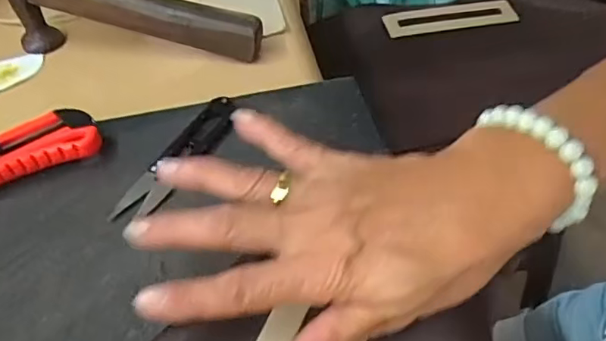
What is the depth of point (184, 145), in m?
0.296
